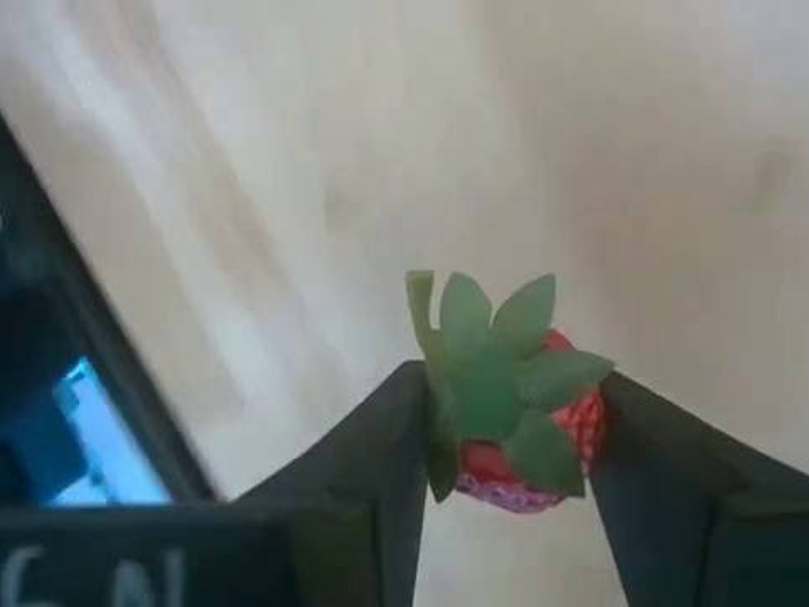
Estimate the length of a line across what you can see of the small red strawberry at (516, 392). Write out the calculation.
True size ≈ 2.7 cm
Edge pixels: (433, 392), (599, 392)
Apparent size = 599 − 433 = 166 px
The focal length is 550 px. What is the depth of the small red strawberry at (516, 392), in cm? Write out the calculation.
Distance = focal length × true size ÷ apparent size = 550 × 2.7 ÷ 166 = 8.9 cm
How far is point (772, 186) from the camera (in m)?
0.124
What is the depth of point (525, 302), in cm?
9.0
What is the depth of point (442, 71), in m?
0.143
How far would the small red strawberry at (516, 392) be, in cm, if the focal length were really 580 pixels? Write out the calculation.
Distance = focal length × true size ÷ apparent size = 580 × 2.7 ÷ 166 = 9.4 cm
